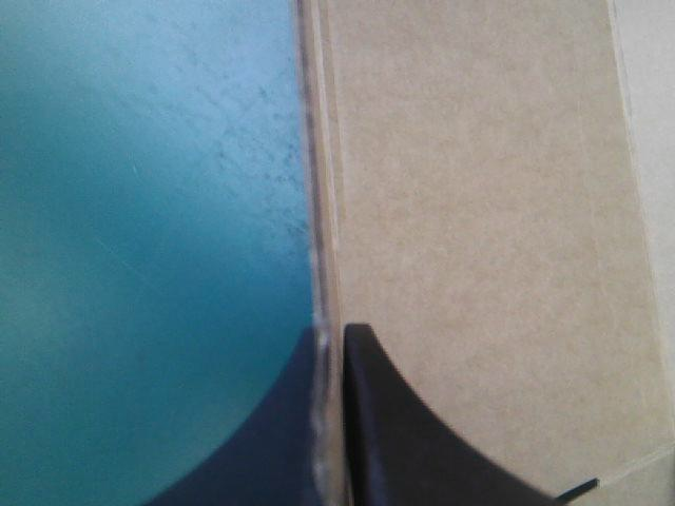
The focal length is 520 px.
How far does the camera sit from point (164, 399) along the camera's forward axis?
10.90 inches

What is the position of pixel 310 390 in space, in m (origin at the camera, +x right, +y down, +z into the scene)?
(-0.004, 0.028, 0.088)

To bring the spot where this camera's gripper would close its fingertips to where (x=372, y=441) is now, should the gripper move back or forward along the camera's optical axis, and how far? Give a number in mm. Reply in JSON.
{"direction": "back", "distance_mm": 47}

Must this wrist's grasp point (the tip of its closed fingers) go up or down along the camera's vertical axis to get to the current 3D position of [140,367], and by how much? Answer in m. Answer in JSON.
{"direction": "down", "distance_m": 0.043}

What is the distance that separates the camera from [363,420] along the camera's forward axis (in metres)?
0.080

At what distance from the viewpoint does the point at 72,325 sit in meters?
0.283

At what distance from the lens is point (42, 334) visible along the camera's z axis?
284 mm

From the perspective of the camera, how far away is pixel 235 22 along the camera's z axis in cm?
28.3

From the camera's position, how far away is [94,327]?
0.926 ft

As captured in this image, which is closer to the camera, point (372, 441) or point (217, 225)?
point (372, 441)

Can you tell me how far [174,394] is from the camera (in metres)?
0.277

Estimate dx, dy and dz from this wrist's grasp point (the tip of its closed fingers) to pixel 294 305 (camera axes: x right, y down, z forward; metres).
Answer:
(-0.022, 0.010, 0.155)

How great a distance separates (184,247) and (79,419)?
0.349ft

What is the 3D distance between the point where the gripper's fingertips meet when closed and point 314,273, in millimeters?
156

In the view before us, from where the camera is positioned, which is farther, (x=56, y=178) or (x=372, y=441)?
(x=56, y=178)

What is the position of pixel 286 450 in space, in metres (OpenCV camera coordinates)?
(-0.006, 0.030, 0.070)

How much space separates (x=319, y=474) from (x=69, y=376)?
0.262 meters

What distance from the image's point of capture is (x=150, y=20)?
28.5cm

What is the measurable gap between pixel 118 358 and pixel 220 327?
0.058 meters

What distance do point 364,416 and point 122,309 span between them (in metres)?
0.234

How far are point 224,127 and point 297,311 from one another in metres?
0.107

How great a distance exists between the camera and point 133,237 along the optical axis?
0.927ft

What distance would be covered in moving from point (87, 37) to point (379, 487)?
0.975ft

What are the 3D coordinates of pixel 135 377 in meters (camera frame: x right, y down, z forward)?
(-0.105, 0.080, 0.279)
